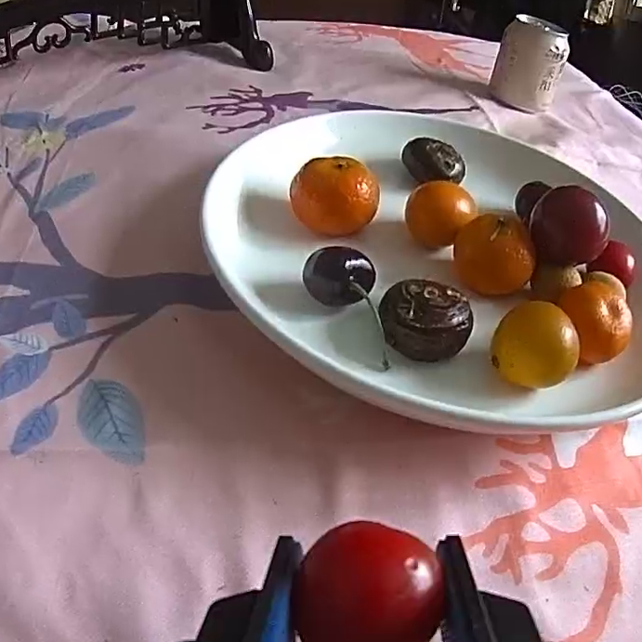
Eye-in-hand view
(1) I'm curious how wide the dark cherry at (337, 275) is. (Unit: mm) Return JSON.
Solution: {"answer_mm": 32}
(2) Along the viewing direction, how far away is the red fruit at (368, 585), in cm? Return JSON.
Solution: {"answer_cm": 10}
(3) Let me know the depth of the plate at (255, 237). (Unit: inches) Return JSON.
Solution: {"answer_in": 11}
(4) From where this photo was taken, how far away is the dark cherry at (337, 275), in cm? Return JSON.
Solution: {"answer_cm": 24}
